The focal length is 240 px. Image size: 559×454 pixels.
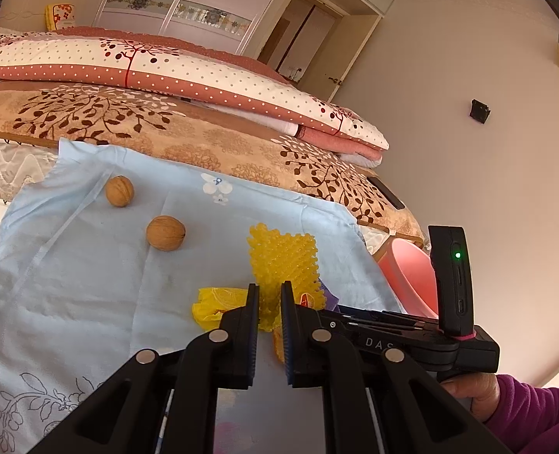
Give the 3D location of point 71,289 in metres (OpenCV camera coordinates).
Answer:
(-0.166, 0.051, 0.131)

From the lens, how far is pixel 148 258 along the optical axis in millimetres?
199

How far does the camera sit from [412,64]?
4.969 feet

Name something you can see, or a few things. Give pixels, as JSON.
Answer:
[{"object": "yellow foam fruit net", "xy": [284, 260]}]

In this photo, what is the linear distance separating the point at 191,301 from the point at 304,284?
0.104 m

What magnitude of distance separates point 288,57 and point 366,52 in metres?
1.346

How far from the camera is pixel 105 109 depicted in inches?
12.97

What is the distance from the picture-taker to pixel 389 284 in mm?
348

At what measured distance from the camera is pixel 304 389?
0.173m

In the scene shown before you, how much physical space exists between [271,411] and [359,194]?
21.74 inches

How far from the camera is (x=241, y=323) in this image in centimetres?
8.6

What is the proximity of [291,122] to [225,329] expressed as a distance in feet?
2.154

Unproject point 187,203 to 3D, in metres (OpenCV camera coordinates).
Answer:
(-0.116, -0.029, 0.284)

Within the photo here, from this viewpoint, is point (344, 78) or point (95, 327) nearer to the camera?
point (95, 327)

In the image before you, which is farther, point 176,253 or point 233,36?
point 233,36

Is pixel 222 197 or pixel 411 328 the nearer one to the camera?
pixel 411 328

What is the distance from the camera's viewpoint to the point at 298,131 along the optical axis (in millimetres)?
676

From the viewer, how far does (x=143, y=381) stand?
5.0 cm
